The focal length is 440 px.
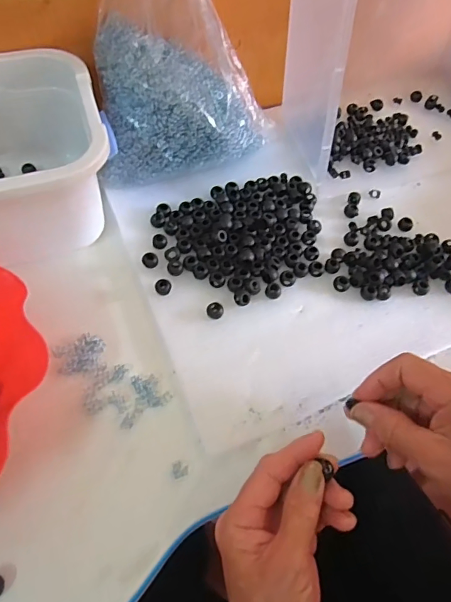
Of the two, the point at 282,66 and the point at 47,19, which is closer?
the point at 47,19

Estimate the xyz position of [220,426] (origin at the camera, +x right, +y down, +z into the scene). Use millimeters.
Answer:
(-4, 102, 369)

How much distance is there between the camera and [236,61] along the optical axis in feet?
1.537

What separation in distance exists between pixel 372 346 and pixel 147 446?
217mm

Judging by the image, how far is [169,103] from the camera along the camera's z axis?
42.8 centimetres

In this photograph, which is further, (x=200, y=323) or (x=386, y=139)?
(x=386, y=139)

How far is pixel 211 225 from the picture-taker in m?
0.454

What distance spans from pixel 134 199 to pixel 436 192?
0.346m

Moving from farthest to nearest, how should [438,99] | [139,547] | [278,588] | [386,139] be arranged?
[438,99]
[386,139]
[139,547]
[278,588]

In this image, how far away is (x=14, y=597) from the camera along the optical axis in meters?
0.310

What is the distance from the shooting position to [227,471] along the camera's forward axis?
35.6 cm

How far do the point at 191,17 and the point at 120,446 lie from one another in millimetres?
415

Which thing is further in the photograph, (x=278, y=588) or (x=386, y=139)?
(x=386, y=139)

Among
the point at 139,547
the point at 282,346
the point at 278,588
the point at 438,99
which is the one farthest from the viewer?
the point at 438,99

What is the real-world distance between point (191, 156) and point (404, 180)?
25.6 centimetres

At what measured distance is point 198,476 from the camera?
35.3 cm

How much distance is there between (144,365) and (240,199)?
207 millimetres

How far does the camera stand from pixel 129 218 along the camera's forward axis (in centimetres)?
46.5

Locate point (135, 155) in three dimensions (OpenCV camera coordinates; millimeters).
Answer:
(-93, -153, 454)

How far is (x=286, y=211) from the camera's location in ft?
1.537

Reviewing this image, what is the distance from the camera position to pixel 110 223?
18.31 inches

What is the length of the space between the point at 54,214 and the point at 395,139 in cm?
41.5

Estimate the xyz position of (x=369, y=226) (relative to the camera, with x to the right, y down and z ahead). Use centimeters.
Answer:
(15.7, -8.1, 47.5)
